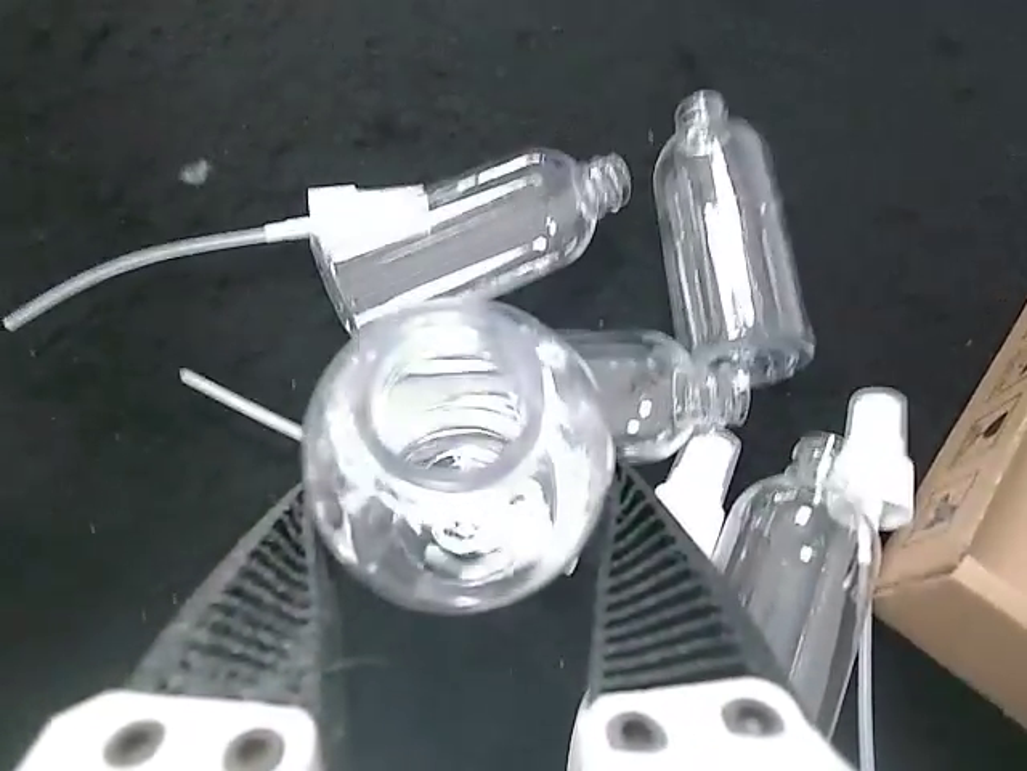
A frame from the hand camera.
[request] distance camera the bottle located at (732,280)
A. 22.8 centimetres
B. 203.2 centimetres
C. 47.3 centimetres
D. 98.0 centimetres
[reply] A
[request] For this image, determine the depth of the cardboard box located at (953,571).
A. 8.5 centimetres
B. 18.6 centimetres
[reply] B
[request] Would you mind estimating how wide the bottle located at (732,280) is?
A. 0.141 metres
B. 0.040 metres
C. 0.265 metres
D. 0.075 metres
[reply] B
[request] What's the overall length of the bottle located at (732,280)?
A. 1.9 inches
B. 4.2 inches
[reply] B
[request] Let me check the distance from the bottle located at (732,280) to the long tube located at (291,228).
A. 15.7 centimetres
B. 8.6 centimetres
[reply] A
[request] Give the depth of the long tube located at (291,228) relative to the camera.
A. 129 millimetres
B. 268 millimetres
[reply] B
